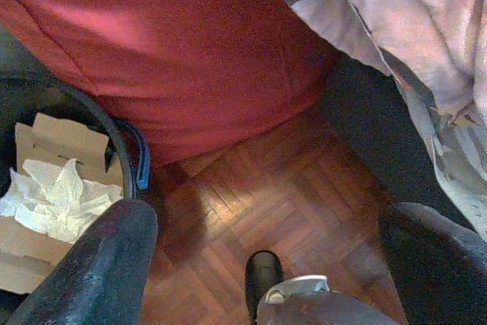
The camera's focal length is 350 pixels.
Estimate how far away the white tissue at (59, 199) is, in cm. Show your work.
Physical size ≈ 12.2 cm
Opposite edges: (46, 234), (75, 159)
Size in pixels = √((75 − 46)² + (234 − 159)²) = 80 px
Depth = focal length × physical size / size in pixels = 350 × 12.2 / 80 = 53.4 cm
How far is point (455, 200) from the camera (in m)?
0.444
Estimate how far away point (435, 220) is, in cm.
8.2
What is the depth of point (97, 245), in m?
0.070
